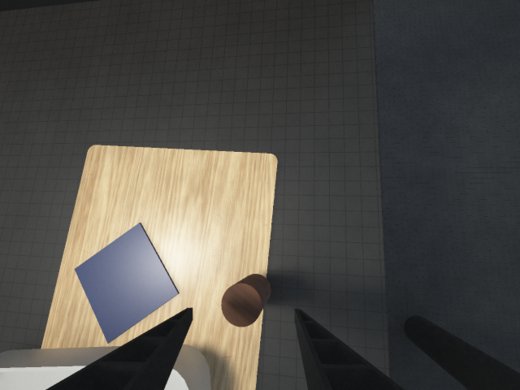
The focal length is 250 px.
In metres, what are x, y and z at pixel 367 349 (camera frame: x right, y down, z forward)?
(0.094, 0.136, 0.224)

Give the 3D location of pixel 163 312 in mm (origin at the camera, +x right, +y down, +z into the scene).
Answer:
(-97, 118, 255)

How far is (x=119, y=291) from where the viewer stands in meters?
0.262

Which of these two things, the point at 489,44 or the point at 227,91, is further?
the point at 489,44

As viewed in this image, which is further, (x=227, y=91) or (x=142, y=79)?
(x=142, y=79)

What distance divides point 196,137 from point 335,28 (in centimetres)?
20.2

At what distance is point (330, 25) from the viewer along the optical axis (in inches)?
11.47

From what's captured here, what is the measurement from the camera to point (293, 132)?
273 millimetres

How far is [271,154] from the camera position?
27.0 cm

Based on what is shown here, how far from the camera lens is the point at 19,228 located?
30.0 cm

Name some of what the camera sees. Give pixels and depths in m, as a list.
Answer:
- tile (125, 282): 0.263 m
- cylinder (246, 300): 0.183 m

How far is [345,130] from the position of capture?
10.43 inches

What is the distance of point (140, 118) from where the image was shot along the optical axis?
30.5 cm

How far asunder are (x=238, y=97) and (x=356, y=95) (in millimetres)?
129

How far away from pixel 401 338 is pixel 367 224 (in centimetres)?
85.0

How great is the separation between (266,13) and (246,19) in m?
0.025

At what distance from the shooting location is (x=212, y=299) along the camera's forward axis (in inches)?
9.84
